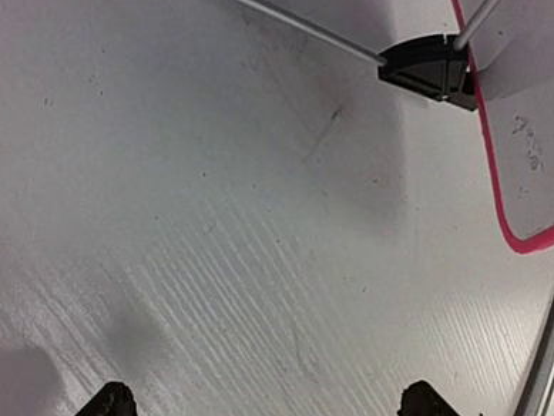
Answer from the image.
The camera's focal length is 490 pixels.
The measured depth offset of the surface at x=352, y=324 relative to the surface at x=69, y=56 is 65 mm.
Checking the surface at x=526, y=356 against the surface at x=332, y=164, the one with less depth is the surface at x=332, y=164.
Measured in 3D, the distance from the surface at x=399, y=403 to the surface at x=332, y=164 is 113 mm.
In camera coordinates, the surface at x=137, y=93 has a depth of 139 mm.
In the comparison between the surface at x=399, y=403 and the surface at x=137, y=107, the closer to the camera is the surface at x=137, y=107.
